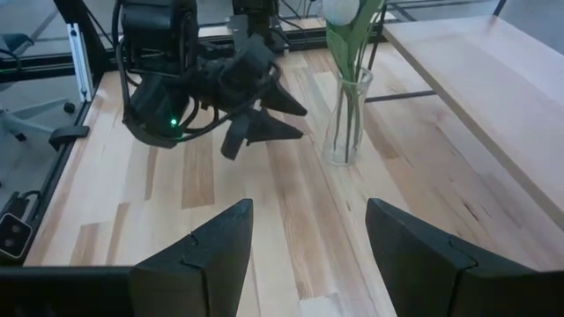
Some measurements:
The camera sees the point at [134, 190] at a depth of 41 cm.
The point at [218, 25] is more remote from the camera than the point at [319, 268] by 44 cm.
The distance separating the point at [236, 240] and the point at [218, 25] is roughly 82 cm.
